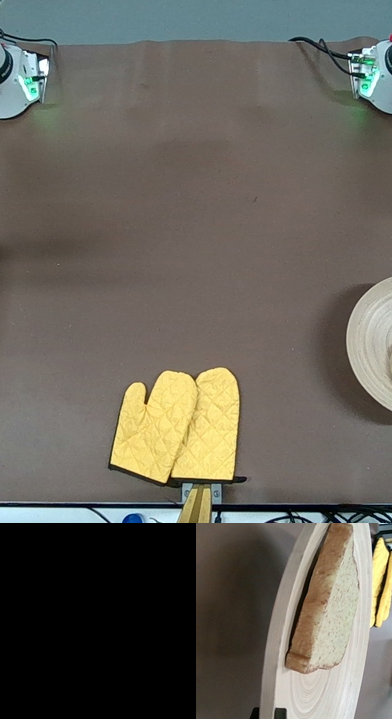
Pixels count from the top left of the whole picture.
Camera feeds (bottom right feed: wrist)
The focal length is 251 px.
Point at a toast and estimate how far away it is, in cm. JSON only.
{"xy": [334, 609], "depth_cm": 20.4}
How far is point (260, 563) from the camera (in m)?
0.294
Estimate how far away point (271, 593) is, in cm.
31.9
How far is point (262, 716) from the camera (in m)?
0.131
